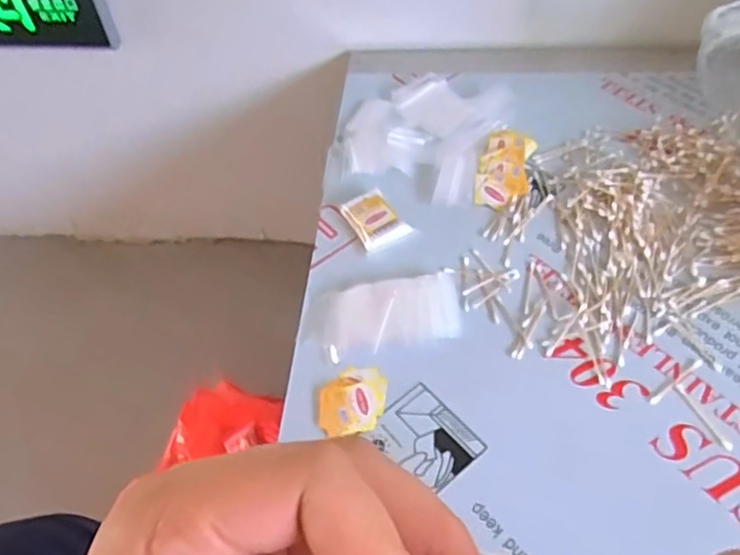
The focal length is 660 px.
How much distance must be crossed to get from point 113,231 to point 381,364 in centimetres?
99.7

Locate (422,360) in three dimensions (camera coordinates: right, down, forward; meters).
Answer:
(0.052, 0.083, 0.664)

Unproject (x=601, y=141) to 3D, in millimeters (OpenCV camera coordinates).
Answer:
(298, -175, 852)

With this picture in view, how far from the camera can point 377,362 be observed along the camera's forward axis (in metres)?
0.666

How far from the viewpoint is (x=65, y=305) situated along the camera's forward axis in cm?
131.9

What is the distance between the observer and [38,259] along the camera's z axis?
1.368m

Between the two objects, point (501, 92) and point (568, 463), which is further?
point (501, 92)

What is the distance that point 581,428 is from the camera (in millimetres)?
621

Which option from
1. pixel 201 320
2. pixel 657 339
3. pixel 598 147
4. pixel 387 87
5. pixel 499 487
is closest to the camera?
pixel 499 487

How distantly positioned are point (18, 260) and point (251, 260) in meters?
0.485

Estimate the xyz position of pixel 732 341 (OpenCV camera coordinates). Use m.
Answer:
(0.361, 0.064, 0.660)

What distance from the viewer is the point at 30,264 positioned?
1.368 m

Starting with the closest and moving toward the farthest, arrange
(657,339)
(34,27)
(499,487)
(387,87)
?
1. (499,487)
2. (657,339)
3. (387,87)
4. (34,27)

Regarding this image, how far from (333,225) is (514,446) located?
1.113 feet

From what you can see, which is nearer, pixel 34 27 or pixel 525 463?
pixel 525 463

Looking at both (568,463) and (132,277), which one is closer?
(568,463)

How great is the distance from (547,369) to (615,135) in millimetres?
372

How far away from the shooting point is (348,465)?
148 millimetres

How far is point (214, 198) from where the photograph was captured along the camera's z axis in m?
1.368

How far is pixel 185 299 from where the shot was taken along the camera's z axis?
132.2cm

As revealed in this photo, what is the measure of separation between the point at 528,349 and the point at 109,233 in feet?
3.603

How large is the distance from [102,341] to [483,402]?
0.913m

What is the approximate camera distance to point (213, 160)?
131.0 centimetres
